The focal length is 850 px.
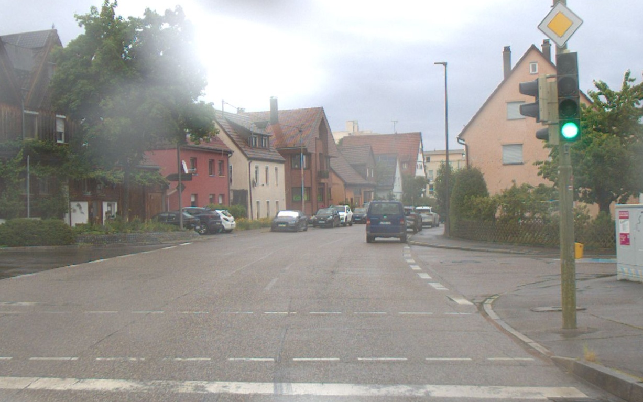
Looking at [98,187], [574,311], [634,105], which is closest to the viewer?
[574,311]

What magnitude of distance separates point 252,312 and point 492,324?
3641 millimetres

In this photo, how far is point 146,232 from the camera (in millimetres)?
37798

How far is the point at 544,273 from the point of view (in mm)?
22431

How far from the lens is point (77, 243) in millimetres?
34584

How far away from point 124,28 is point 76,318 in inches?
1112

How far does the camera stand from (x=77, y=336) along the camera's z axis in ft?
33.9

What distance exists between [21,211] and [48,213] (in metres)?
2.17

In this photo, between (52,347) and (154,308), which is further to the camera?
(154,308)

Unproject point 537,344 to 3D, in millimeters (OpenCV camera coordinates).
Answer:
(2538, 1600, 10031)

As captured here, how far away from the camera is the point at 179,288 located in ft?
56.3

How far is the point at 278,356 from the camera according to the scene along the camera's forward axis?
930cm

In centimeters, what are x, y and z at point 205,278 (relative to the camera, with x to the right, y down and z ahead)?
(-268, 171, 1947)

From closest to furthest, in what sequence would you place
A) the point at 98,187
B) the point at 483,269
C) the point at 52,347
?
the point at 52,347, the point at 483,269, the point at 98,187

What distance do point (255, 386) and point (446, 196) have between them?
3910cm

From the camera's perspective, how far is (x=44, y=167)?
40.1 metres

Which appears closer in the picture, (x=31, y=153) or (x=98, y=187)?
(x=31, y=153)

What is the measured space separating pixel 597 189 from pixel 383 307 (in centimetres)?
2788

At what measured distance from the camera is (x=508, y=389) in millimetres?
7579

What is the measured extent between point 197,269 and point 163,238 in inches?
618

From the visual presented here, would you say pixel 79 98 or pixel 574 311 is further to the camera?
pixel 79 98

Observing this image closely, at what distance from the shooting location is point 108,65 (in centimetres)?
3742

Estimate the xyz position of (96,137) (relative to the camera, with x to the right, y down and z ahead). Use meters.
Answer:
(-9.90, -2.69, 36.85)
